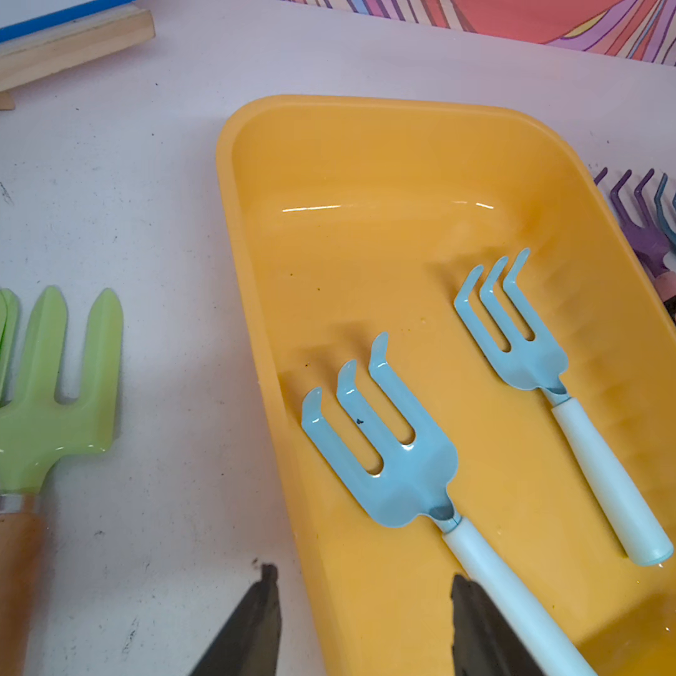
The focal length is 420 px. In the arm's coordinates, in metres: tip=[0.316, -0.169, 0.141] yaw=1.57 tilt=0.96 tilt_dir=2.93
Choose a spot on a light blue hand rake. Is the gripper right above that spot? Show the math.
Light blue hand rake: pixel (400, 495)
Where the gripper would land: (286, 598)
Gap right in the picture ~ 0.059 m
Gap up in the picture ~ 0.048 m
Picture right, in the arm's axes = (cos(yaw), sin(yaw)) = (cos(1.57), sin(1.57)) = (0.001, 1.000)
Picture up, in the arm's axes = (-sin(yaw), cos(yaw)) = (-1.000, 0.001)
Move = gap right * picture right + gap up * picture up = 0.059 * (0.001, 1.000) + 0.048 * (-1.000, 0.001) = (-0.048, 0.059) m
Goal = tip + move = (0.316, -0.169) + (-0.048, 0.059) = (0.268, -0.110) m
Length of the move = sqrt((-0.048)**2 + 0.059**2) = 0.076 m
Lined up (within 0.02 m)? 0.076 >= 0.02, so no
